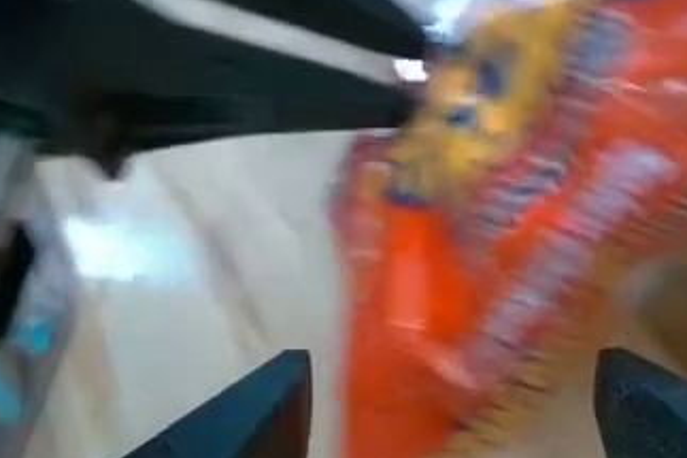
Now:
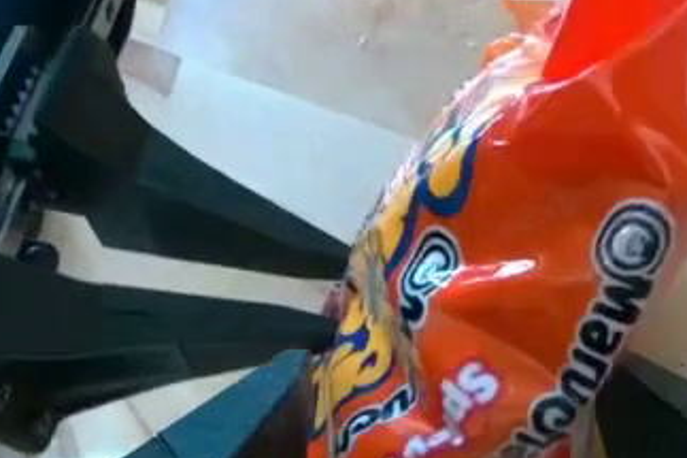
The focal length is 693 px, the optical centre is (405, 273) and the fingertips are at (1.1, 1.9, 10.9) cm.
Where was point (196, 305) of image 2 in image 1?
[283, 62]
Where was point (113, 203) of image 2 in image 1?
out of view
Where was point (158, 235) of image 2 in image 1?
out of view
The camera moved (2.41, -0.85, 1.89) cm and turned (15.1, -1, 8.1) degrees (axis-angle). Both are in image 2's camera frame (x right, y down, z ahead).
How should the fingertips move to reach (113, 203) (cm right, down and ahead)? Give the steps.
In image 1: out of view, so can't triangulate
Depth by eye ≈ 17.6 cm
Right of the camera = (x − centre x) × depth ÷ focal length = (113 − 405) × 17.6 ÷ 693 = -7.4 cm
Down from the camera = (y − centre y) × depth ÷ focal length = (203 − 273) × 17.6 ÷ 693 = -1.8 cm
Offset = (right, down, depth) − fingertips = (-7.4, -1.8, 17.6) − (1.1, 1.9, 10.9) = (-8.5, -3.7, 6.7) cm
Between the fingers? no
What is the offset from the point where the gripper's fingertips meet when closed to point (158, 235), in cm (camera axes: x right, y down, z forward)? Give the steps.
In image 1: out of view, so can't triangulate
Depth by eye ≈ 18.4 cm
Right of the camera = (x − centre x) × depth ÷ focal length = (158 − 405) × 18.4 ÷ 693 = -6.6 cm
Down from the camera = (y − centre y) × depth ÷ focal length = (235 − 273) × 18.4 ÷ 693 = -1.0 cm
Offset = (right, down, depth) − fingertips = (-6.6, -1.0, 18.4) − (1.1, 1.9, 10.9) = (-7.7, -2.9, 7.5) cm
Between the fingers? no
